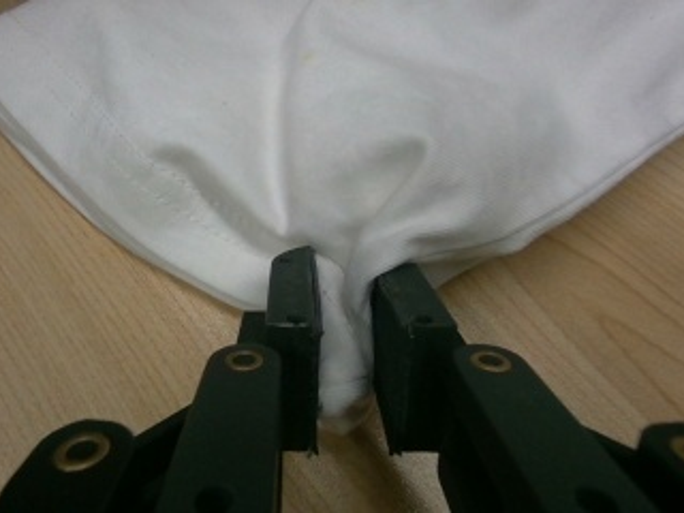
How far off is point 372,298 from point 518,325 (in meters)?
0.047

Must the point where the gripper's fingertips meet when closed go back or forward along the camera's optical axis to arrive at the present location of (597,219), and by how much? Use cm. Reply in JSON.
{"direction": "forward", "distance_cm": 2.0}

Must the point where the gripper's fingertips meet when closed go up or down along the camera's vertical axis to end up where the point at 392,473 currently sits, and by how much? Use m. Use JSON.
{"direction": "down", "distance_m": 0.041}

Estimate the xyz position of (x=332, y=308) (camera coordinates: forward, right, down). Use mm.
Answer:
(94, -2, 11)

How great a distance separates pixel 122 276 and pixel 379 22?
0.097m

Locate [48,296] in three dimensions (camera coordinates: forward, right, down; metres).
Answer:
(0.112, -0.075, 0.010)

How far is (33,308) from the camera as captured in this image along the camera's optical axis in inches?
4.34

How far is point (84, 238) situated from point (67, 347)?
0.028 m

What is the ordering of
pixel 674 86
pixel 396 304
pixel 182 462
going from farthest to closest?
pixel 674 86 → pixel 396 304 → pixel 182 462

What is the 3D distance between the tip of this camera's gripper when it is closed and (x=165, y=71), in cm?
7.3

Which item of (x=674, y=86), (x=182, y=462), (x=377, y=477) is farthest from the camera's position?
(x=674, y=86)

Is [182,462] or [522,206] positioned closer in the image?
[182,462]

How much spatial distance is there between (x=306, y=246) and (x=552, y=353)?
0.213 feet

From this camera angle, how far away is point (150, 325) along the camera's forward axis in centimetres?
11.1

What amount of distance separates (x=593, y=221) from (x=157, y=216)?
4.44 inches

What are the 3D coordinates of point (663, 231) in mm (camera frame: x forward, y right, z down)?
(133, 86, -7)

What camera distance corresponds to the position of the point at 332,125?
101 millimetres

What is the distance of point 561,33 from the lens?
0.133 meters

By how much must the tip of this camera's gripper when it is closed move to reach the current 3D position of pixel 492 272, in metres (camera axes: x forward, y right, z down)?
(0.004, 0.038, -0.002)

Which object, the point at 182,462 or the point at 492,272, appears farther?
the point at 492,272

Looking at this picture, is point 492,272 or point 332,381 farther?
point 492,272

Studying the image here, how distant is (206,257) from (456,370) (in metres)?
0.057

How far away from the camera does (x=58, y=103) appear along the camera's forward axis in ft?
0.383

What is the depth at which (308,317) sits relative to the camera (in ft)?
0.249

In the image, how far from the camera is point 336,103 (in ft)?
0.356

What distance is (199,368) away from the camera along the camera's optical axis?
10.7 centimetres

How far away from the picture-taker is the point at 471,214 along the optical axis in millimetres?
96
